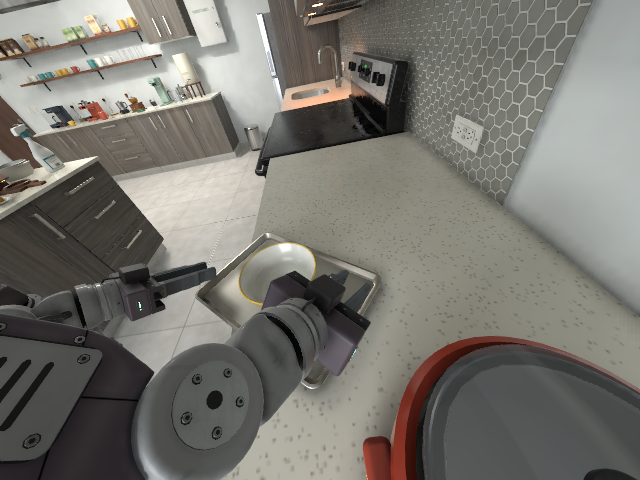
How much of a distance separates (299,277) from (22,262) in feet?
5.581

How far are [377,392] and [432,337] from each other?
12.0 centimetres

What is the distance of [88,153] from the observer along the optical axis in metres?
3.517

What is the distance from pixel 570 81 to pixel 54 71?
218.39 inches

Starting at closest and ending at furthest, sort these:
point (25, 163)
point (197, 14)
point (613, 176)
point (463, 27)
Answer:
point (613, 176) < point (463, 27) < point (25, 163) < point (197, 14)

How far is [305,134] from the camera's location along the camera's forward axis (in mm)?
1173

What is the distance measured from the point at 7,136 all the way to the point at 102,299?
6201mm

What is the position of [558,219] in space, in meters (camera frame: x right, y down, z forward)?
(0.445, -0.038, 0.421)

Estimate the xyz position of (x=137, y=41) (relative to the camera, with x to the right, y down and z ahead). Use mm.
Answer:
(-2509, -2729, 3102)

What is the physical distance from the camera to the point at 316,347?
201 millimetres

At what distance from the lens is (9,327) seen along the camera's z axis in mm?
97

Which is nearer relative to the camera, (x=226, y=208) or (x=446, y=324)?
(x=446, y=324)

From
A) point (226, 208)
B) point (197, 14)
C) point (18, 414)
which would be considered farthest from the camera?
point (197, 14)

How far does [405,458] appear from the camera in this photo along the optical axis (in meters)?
0.167

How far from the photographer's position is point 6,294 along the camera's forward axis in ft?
1.553

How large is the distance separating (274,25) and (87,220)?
2.286 meters

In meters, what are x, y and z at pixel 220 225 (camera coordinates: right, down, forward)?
(-1.040, -0.152, 2.358)

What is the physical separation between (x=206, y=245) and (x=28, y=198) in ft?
3.590

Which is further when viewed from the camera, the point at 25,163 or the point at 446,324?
the point at 25,163

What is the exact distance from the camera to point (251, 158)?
366.0 centimetres

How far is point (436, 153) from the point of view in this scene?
796 millimetres

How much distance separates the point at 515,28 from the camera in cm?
43.3

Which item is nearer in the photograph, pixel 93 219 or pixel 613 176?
pixel 613 176
